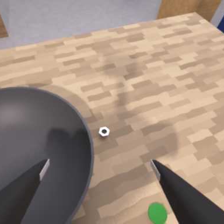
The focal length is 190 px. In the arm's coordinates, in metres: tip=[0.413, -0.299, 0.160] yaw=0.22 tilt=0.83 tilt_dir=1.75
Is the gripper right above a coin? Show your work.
Coin: at (157, 213)
Going straight down, the gripper lands at: (97, 180)
Error right in the image ≈ 0.069 m
Error up in the image ≈ -0.036 m
Image right, in the arm's axes = (cos(yaw), sin(yaw)) = (cos(0.22), sin(0.22)) = (0.976, 0.218)
Image up, in the arm's axes = (-sin(yaw), cos(yaw)) = (-0.218, 0.976)
Move = error right · image right + error up · image up = 0.069 · (0.976, 0.218) + (-0.036) · (-0.218, 0.976) = (0.075, -0.020) m
Target = tip + move = (0.413, -0.299) + (0.075, -0.020) = (0.488, -0.319) m
Length of the move = √(0.075² + (-0.020)²) = 0.078 m
Lined up (within 0.02 m)? 0.078 ≥ 0.02, so no
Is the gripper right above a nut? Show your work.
Nut: at (104, 129)
Going straight down, the gripper lands at: (97, 180)
Error right in the image ≈ 0.009 m
Error up in the image ≈ 0.069 m
Image right, in the arm's axes = (cos(yaw), sin(yaw)) = (cos(0.22), sin(0.22)) = (0.976, 0.218)
Image up, in the arm's axes = (-sin(yaw), cos(yaw)) = (-0.218, 0.976)
Move = error right · image right + error up · image up = 0.009 · (0.976, 0.218) + 0.069 · (-0.218, 0.976) = (-0.006, 0.069) m
Target = tip + move = (0.413, -0.299) + (-0.006, 0.069) = (0.407, -0.230) m
Length of the move = √((-0.006)² + 0.069²) = 0.069 m
Lined up (within 0.02 m)? 0.069 ≥ 0.02, so no
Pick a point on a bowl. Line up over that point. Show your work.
Bowl: at (14, 145)
Going straight down, the gripper lands at: (97, 180)
Error right in the image ≈ -0.110 m
Error up in the image ≈ 0.041 m
Image right, in the arm's axes = (cos(yaw), sin(yaw)) = (cos(0.22), sin(0.22)) = (0.976, 0.218)
Image up, in the arm's axes = (-sin(yaw), cos(yaw)) = (-0.218, 0.976)
Move = error right · image right + error up · image up = -0.110 · (0.976, 0.218) + 0.041 · (-0.218, 0.976) = (-0.116, 0.016) m
Target = tip + move = (0.413, -0.299) + (-0.116, 0.016) = (0.297, -0.283) m
Length of the move = √((-0.116)² + 0.016²) = 0.117 m
Lined up before the move (within 0.02 m)? 0.117 ≥ 0.02, so no
